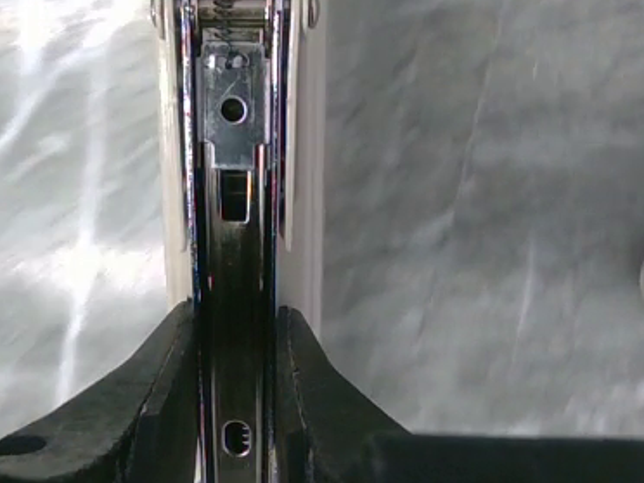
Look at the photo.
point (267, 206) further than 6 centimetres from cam Yes.
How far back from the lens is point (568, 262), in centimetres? 18.1 centimetres.
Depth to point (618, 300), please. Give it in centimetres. 18.3 centimetres.
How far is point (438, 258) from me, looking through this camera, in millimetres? 184 millimetres.
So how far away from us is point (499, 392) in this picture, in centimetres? 19.6 centimetres.
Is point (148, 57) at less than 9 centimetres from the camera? No.
